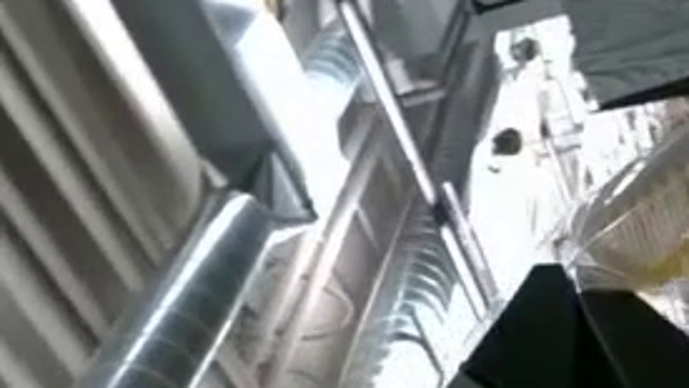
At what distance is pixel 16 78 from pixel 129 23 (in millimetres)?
426

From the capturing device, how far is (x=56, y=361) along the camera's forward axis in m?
2.611

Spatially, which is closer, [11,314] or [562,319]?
[562,319]

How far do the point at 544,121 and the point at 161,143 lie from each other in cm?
273.0

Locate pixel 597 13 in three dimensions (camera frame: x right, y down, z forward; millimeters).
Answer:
(1339, -959, 4121)

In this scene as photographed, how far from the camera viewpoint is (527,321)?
0.084 m

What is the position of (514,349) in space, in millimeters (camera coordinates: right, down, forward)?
(16, 15, 77)

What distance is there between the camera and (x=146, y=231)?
118.78 inches

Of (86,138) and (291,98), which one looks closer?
(86,138)

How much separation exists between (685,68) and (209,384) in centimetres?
292.9

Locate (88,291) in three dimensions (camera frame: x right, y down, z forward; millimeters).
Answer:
(-779, 303, 2758)

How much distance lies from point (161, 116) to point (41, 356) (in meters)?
0.956

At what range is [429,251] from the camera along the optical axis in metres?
3.933

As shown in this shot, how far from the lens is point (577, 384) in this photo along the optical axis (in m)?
0.071

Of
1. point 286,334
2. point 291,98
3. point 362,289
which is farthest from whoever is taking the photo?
point 362,289

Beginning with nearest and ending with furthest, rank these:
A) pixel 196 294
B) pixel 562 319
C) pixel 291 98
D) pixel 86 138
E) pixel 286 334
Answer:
pixel 562 319, pixel 196 294, pixel 86 138, pixel 291 98, pixel 286 334

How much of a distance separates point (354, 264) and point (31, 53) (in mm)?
1726

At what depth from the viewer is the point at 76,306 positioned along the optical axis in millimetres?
2688

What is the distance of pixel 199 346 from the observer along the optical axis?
8.340 ft

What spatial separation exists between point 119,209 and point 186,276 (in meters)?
0.439

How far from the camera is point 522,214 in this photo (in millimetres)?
4842

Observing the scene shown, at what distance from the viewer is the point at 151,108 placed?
3.118m
